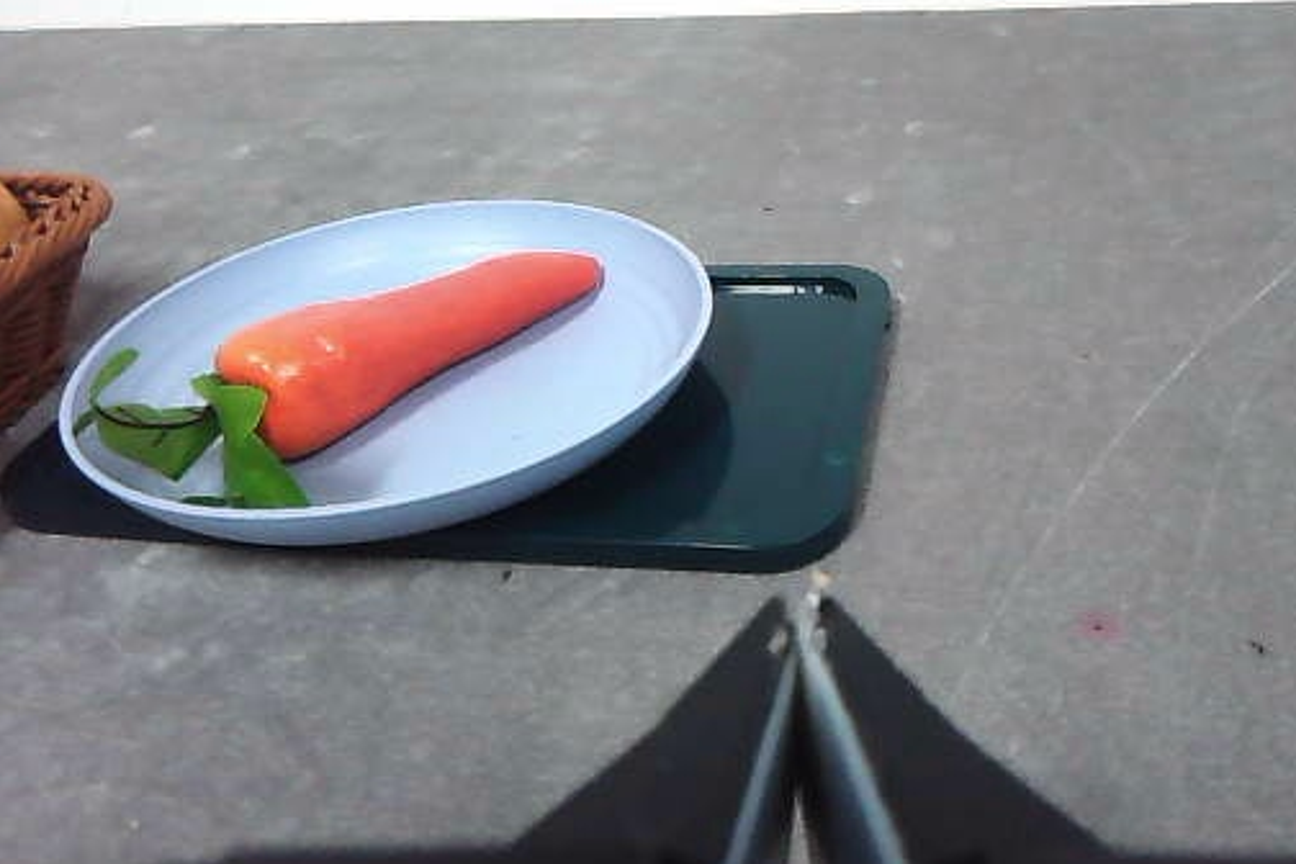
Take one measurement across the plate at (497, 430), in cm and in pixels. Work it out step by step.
True size ≈ 19.2 cm
Edge pixels: (64, 438), (712, 309)
Apparent size = √((712 - 64)² + (438 - 309)²) = 661 px
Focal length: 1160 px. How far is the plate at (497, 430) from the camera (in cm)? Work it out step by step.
Distance from the camera = focal length × true size / apparent size = 1160 × 19.2 / 661 = 33.7 cm
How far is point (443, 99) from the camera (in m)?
0.674
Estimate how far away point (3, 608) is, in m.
0.329
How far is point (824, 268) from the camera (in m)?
0.451
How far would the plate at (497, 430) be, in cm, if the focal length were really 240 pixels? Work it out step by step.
Distance from the camera = focal length × true size / apparent size = 240 × 19.2 / 661 = 7.0 cm
